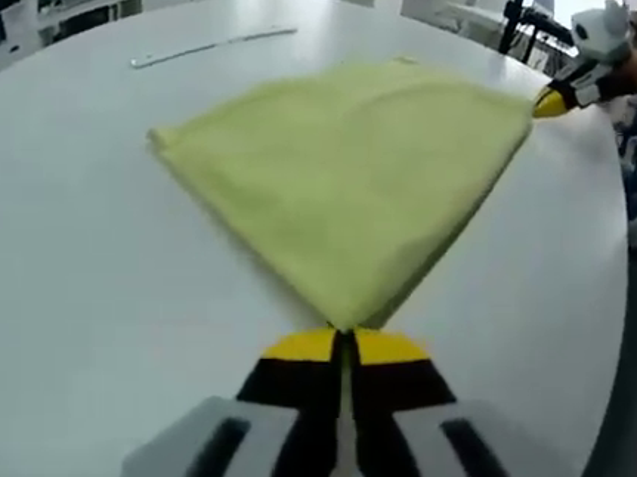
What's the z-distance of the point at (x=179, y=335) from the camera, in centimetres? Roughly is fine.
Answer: 13 centimetres.
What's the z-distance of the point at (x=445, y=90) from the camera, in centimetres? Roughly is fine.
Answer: 33 centimetres.
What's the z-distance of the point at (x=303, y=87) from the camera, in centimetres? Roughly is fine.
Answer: 29 centimetres.
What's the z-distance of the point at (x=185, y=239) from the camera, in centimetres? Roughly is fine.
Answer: 16 centimetres.
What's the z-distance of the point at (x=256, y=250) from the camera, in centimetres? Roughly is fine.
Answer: 16 centimetres.
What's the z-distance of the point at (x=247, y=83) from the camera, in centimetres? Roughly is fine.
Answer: 30 centimetres.
